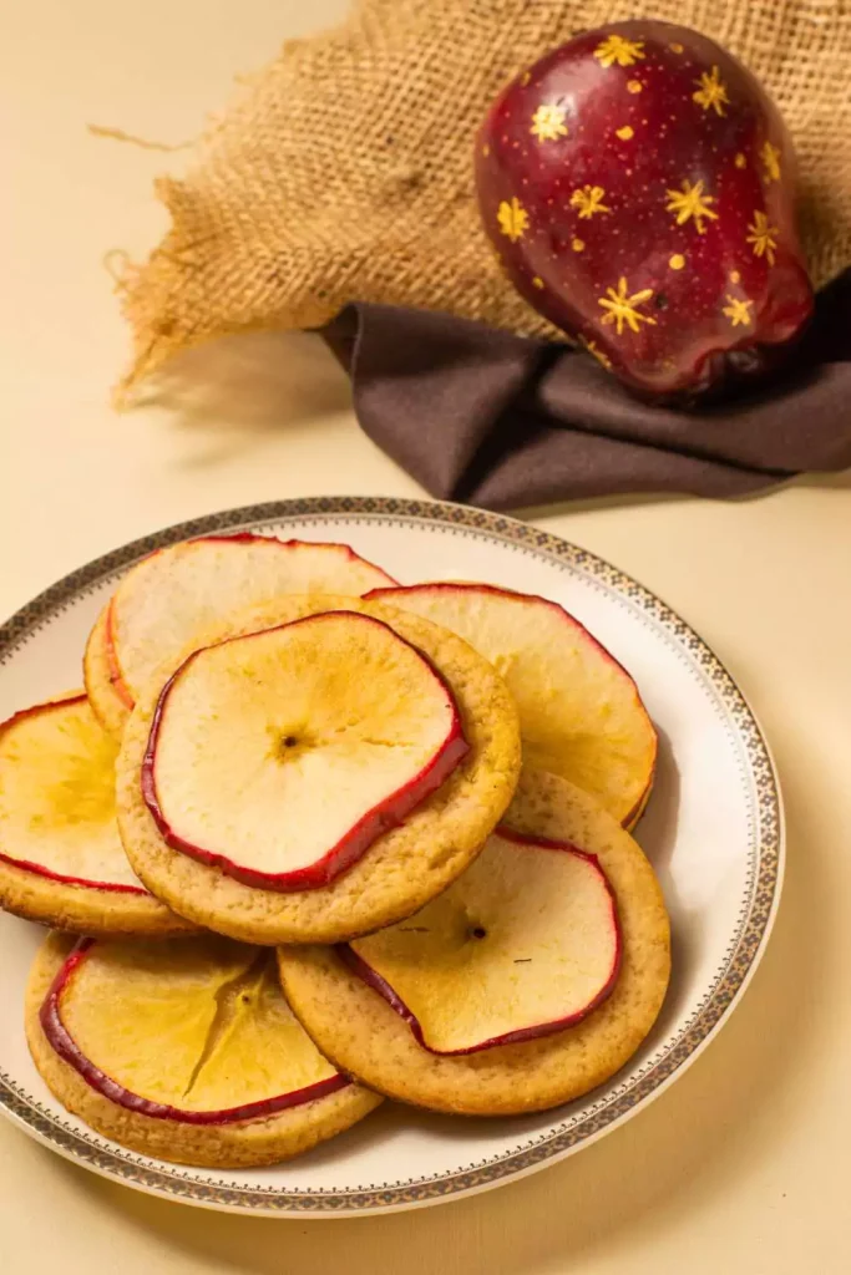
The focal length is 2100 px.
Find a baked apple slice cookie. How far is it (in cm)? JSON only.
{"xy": [317, 768], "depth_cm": 40.3}
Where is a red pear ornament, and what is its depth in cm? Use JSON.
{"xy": [647, 207], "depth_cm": 52.8}
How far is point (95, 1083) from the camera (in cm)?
39.0
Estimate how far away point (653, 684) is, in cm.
47.5
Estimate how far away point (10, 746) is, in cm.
43.8
